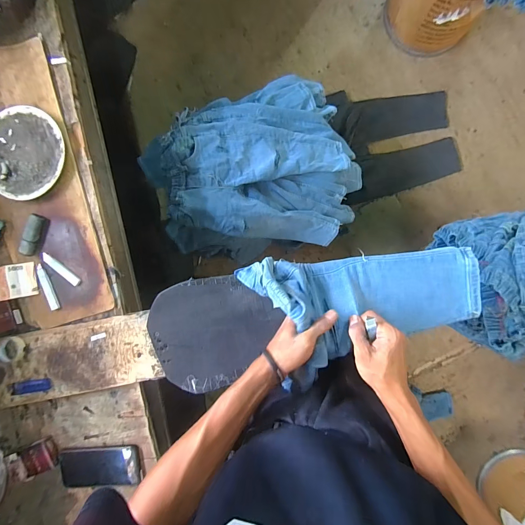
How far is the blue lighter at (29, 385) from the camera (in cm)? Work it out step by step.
Opposite edges: (11, 389), (52, 384)
Actual span: about 8.0 cm
Span in pixels = sqrt((52 - 11)^2 + (389 - 384)^2) = 41 px
Focal length: about 300 px
Depth = focal length * actual span / span in pixels = 300 * 8.0 / 41 = 58.5 cm
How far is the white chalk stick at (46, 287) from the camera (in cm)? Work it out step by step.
Opposite edges: (37, 264), (56, 310)
Actual span: about 9.7 cm
Span in pixels = sqrt((56 - 37)^2 + (310 - 264)^2) = 50 px
Depth = focal length * actual span / span in pixels = 300 * 9.7 / 50 = 58.2 cm
